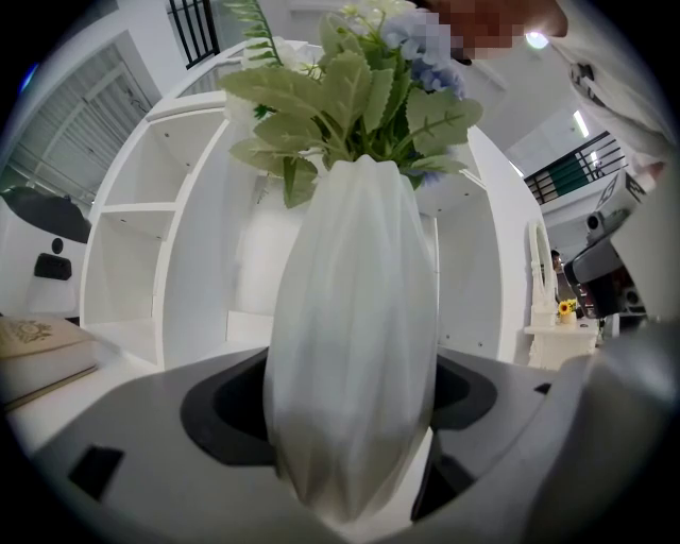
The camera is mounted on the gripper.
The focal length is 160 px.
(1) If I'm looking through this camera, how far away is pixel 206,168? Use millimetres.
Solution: 189 mm
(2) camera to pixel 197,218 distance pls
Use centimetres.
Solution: 20.2 cm
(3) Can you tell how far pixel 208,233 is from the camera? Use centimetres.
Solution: 24.6 cm
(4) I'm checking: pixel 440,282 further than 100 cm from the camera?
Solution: No
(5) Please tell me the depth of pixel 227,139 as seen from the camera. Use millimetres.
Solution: 214 mm
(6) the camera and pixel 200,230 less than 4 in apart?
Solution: No
